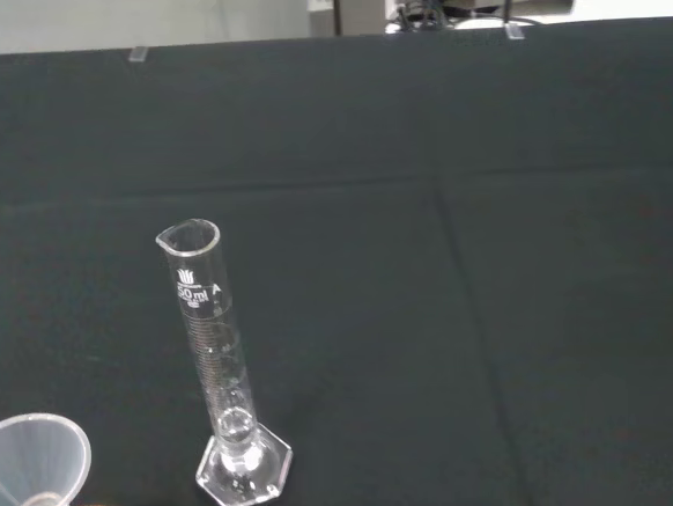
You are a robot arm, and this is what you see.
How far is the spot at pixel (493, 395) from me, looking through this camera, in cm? 50.0 centimeters
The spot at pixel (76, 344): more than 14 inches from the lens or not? yes
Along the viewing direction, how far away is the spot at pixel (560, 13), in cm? 210.6 centimeters
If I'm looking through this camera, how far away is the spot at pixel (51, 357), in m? 0.547 meters
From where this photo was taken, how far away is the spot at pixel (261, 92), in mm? 849 millimeters
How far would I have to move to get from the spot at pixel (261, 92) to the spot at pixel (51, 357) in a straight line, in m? 0.427 meters
